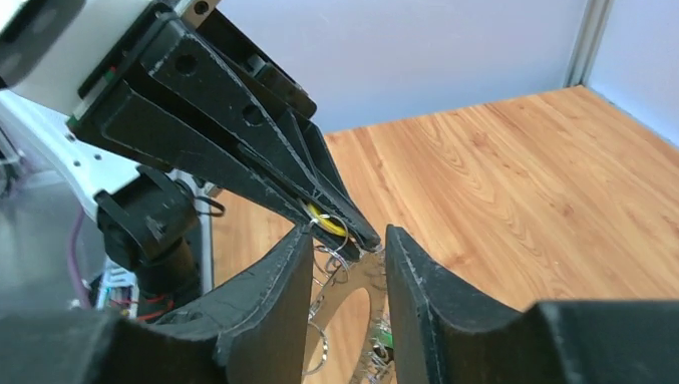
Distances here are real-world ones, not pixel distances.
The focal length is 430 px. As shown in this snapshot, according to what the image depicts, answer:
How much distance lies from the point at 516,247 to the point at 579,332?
53.4 cm

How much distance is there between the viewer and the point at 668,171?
0.609 m

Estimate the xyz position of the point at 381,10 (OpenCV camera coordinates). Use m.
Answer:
(0.068, -0.290, 0.679)

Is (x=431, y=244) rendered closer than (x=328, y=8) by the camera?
Yes

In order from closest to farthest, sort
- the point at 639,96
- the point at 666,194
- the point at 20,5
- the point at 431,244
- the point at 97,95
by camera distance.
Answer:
the point at 20,5
the point at 97,95
the point at 431,244
the point at 666,194
the point at 639,96

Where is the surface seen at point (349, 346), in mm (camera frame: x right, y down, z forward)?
(11, 158, 442)

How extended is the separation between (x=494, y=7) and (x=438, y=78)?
0.150 metres

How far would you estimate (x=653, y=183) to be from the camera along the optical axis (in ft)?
1.942

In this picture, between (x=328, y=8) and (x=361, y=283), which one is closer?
(x=361, y=283)

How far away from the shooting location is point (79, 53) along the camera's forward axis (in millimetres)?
150

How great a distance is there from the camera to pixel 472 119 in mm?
746

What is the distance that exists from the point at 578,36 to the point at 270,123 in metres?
0.827

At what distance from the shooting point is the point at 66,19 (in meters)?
0.137

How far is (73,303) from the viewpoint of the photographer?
1.639ft

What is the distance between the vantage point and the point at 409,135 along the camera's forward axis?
2.360 ft

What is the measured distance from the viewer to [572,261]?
504 millimetres

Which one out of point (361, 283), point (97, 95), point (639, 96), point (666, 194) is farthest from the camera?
point (639, 96)

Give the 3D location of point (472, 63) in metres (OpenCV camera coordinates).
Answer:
(0.246, -0.236, 0.778)

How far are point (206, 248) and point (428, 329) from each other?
52.4 cm

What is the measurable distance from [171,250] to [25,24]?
0.360 meters

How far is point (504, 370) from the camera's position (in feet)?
0.145

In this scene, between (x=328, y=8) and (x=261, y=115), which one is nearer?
(x=261, y=115)

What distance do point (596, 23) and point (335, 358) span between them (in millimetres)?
749
